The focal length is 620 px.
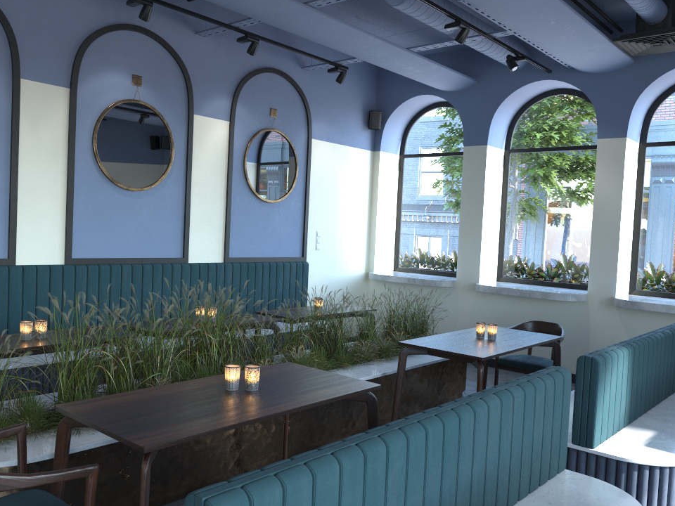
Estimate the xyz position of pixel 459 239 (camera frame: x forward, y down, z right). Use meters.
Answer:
(7.85, -0.16, 1.53)

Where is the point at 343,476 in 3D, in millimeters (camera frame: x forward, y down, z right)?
(1727, 619, 17)

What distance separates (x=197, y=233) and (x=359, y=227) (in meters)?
2.73

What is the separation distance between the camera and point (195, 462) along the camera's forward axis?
11.7 feet

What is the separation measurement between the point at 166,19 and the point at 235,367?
4.30m

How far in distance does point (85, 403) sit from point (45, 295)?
9.44 feet

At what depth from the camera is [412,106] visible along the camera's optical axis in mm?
8590

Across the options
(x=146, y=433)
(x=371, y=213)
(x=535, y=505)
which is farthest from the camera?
(x=371, y=213)

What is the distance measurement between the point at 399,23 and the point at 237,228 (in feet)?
9.57

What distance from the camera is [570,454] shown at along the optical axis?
137 inches

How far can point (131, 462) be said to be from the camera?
3.25 m

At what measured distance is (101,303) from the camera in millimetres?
5643

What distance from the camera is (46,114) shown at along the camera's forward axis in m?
5.24

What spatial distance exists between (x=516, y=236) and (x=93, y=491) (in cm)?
660

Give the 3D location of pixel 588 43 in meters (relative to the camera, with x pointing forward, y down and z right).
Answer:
(5.81, -1.94, 2.33)

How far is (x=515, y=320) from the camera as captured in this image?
7.37 meters

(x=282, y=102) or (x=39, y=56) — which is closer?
(x=39, y=56)

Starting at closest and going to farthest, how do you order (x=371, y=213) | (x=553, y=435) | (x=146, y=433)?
(x=146, y=433)
(x=553, y=435)
(x=371, y=213)

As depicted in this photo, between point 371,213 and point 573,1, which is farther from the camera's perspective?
point 371,213

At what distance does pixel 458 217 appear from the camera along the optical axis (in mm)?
8426

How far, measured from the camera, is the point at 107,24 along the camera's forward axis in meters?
5.60

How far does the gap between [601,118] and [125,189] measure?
4987 millimetres

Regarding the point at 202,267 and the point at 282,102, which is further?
the point at 282,102
